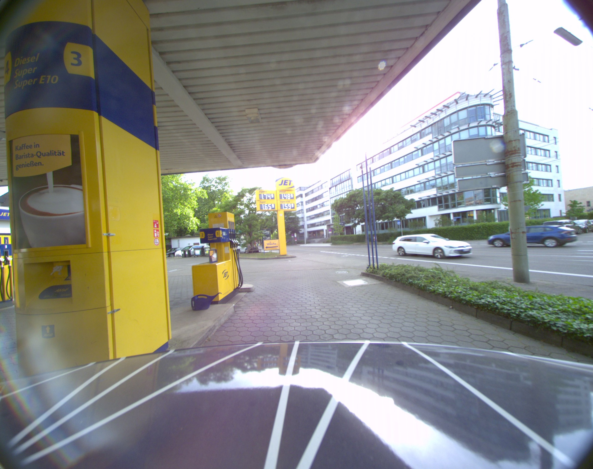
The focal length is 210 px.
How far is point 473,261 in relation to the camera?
11.2m

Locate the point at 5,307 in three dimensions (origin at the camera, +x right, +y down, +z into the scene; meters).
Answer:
(-2.48, 0.60, 1.77)

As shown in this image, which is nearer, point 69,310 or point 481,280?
point 69,310

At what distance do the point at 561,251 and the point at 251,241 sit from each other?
80.4 ft

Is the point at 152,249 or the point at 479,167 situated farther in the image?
the point at 479,167

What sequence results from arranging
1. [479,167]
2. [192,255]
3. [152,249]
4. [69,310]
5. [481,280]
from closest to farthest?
[69,310], [152,249], [479,167], [481,280], [192,255]

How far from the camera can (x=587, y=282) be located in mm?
6377

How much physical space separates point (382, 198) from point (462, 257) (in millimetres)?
18347

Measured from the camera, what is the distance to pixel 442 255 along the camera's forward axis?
1252cm

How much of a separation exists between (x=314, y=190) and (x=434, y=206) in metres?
45.9

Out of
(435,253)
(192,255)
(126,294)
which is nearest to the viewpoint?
(126,294)

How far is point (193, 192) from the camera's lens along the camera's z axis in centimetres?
4171

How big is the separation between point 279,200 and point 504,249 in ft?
60.2

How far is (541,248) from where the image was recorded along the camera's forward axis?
14107mm

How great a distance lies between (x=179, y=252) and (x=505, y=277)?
104ft

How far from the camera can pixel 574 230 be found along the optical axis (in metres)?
12.7

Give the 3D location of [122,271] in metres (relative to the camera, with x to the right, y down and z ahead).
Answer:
(-1.82, 0.36, 2.16)

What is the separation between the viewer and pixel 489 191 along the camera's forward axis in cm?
625

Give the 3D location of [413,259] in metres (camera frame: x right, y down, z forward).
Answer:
(7.63, 1.49, 13.72)

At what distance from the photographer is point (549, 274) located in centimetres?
749

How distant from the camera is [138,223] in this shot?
2432 mm

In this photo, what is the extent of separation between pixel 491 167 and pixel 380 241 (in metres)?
32.8

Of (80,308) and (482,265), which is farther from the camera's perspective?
(482,265)
